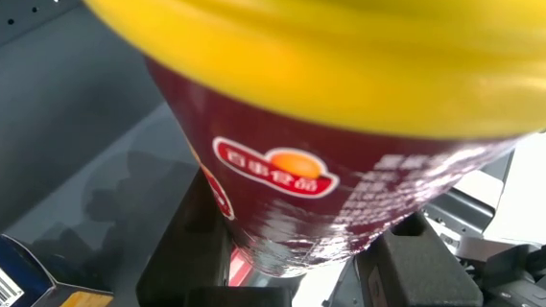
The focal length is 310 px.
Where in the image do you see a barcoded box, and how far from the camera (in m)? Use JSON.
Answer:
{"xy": [5, 286], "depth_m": 0.120}

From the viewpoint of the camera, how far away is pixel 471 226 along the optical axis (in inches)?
18.60

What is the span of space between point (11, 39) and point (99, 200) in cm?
19.7

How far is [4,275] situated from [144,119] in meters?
0.170

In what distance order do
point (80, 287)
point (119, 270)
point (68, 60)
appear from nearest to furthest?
point (80, 287)
point (119, 270)
point (68, 60)

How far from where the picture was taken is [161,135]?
10.57 inches

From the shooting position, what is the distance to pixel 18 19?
0.288 metres

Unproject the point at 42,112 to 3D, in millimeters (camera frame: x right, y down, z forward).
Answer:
(-194, -34, 256)

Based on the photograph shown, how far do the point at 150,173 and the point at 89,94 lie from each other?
0.098m

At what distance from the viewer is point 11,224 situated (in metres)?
0.211

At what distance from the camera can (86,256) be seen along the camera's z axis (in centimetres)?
20.9

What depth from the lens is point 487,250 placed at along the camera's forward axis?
15.75 inches

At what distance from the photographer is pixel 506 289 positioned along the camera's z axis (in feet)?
1.089

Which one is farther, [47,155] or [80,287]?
[47,155]

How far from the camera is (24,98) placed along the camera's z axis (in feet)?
0.846

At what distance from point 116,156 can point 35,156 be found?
6.0 centimetres

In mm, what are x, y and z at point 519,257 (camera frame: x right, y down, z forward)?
(250, 106, 322)
